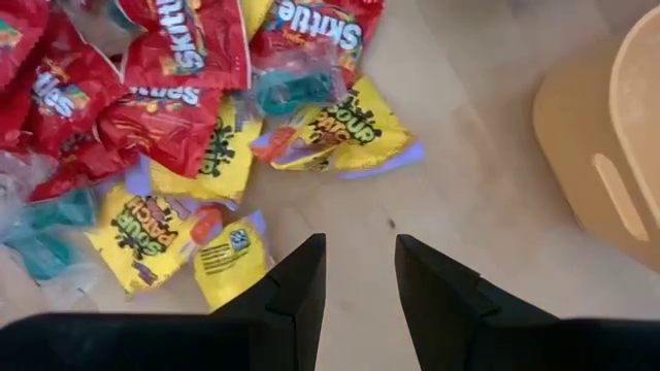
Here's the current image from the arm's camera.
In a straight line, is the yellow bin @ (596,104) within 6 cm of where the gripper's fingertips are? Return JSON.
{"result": false}
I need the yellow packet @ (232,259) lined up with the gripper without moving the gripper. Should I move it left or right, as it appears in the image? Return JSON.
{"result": "right"}
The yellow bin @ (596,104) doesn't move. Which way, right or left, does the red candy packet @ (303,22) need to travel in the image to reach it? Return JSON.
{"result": "right"}
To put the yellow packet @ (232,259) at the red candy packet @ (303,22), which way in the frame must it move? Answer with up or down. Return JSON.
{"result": "up"}
